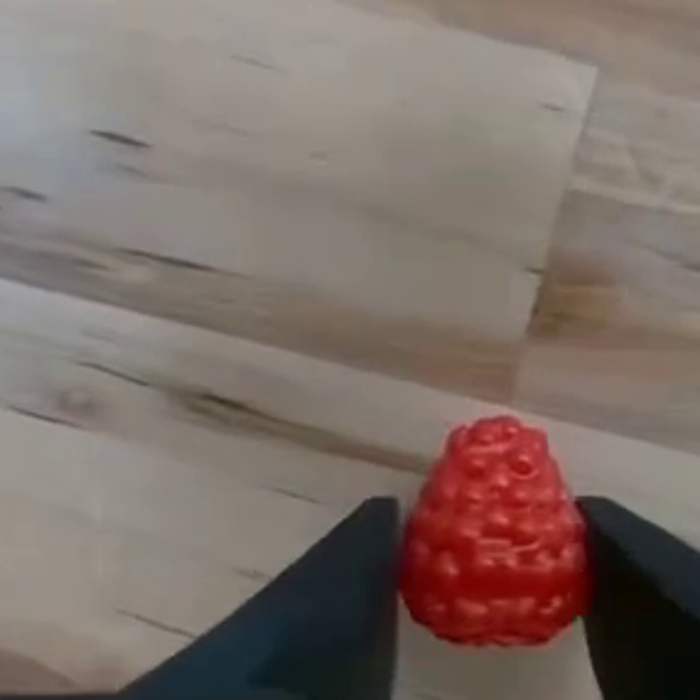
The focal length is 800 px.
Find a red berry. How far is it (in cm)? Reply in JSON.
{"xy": [490, 534], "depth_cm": 8.8}
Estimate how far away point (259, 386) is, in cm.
10.9
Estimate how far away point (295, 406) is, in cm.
10.9
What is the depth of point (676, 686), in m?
0.07
